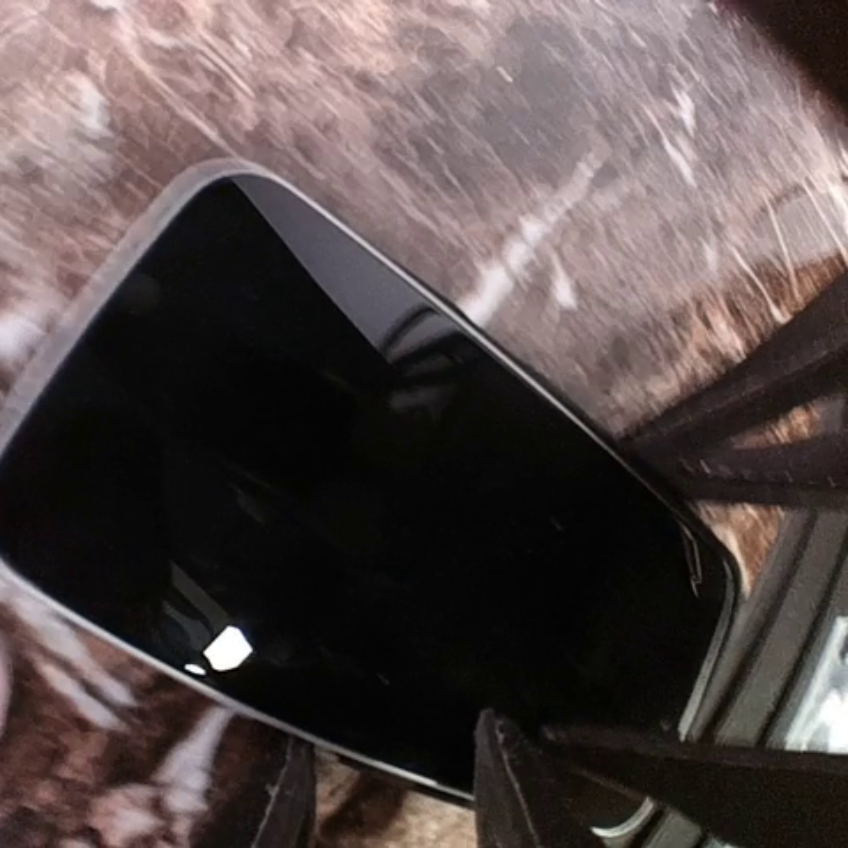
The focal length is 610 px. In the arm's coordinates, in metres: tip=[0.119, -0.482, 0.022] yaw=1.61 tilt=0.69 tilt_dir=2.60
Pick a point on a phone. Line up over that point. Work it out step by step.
Phone: pixel (272, 469)
Going straight down, the gripper lands at: (384, 739)
Offset right in the image ≈ -0.019 m
Offset up in the image ≈ 0.048 m
Image right, in the arm's axes = (cos(yaw), sin(yaw)) = (cos(1.61), sin(1.61)) = (-0.039, 0.999)
Image up, in the arm's axes = (-sin(yaw), cos(yaw)) = (-0.999, -0.039)
Move = offset right * image right + offset up * image up = -0.019 * (-0.039, 0.999) + 0.048 * (-0.999, -0.039) = (-0.047, -0.021) m
New position = tip + move = (0.119, -0.482) + (-0.047, -0.021) = (0.072, -0.503) m
Distance to move = sqrt((-0.047)^2 + (-0.021)^2) = 0.051 m
Lined up to begin with (within 0.02 m)? 0.051 >= 0.02, so no
